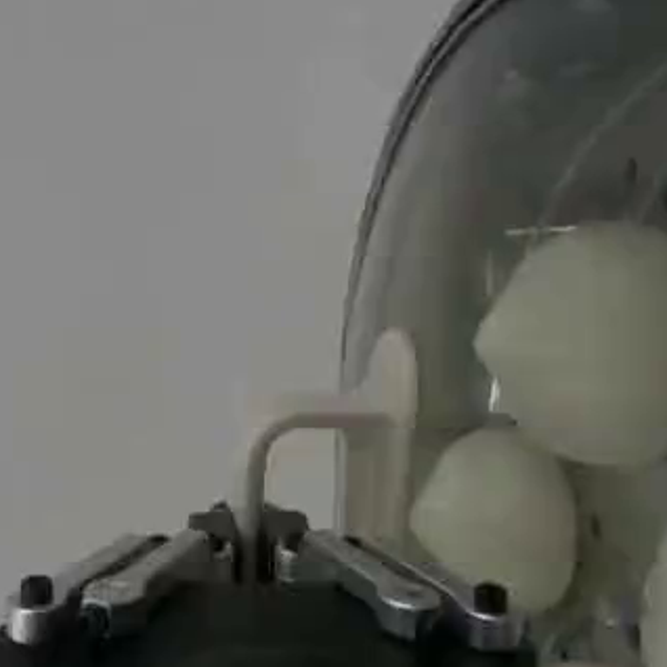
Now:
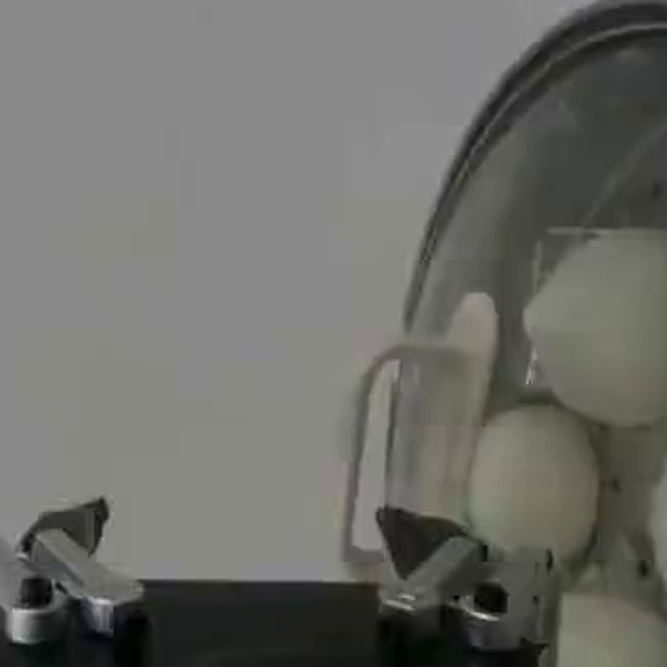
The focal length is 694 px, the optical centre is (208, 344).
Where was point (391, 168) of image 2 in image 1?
[317, 121]
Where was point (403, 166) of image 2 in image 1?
[331, 117]
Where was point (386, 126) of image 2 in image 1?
[308, 72]
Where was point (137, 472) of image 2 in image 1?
[65, 493]
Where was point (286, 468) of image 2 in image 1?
[232, 470]
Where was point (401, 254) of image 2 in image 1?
[338, 220]
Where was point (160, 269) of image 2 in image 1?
[62, 264]
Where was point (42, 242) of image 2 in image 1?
out of view
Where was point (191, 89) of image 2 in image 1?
[73, 47]
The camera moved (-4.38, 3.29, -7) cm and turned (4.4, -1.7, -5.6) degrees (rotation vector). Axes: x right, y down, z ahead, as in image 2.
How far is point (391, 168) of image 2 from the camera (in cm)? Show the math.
In image 1: (317, 121)
Lens distortion: small
With the camera's turn undone = (317, 121) rotated by (-4.4, 1.7, 5.6) degrees = (354, 190)
Disparity in x = 354 - 391 = -37 px
Pixels from centre = 354 - 208 = 146 px
Depth = (focal length · move right - pixels from centre · move ahead) / disparity = (694 · (-4.38) - 146 · (-7)) / (-37) = (-3039.72 - (-1022)) / (-37) = -2017.72 / (-37) = 54.5 cm
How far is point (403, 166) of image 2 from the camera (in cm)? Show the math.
In image 1: (331, 117)
Lens distortion: small
With the camera's turn undone = (331, 117) rotated by (-4.4, 1.7, 5.6) degrees = (368, 187)
Disparity in x = 368 - 403 = -35 px
Pixels from centre = 368 - 208 = 160 px
Depth = (focal length · move right - pixels from centre · move ahead) / disparity = (694 · (-4.38) - 160 · (-7)) / (-35) = (-3039.72 - (-1120)) / (-35) = -1919.72 / (-35) = 54.8 cm
